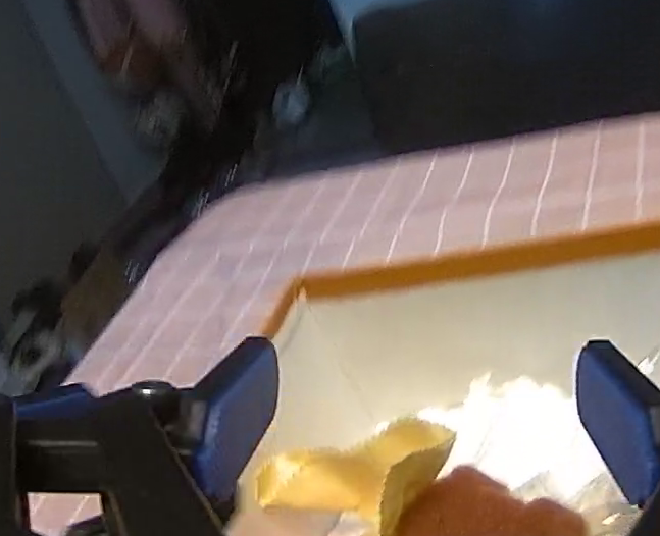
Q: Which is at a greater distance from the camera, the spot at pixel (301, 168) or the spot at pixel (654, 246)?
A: the spot at pixel (301, 168)
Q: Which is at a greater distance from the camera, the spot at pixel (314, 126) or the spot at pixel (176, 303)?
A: the spot at pixel (314, 126)
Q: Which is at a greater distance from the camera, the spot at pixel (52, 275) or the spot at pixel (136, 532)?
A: the spot at pixel (52, 275)
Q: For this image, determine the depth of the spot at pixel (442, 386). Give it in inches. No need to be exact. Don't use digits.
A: fifteen inches
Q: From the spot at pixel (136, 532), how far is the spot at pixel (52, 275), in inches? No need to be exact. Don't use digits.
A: one hundred one inches
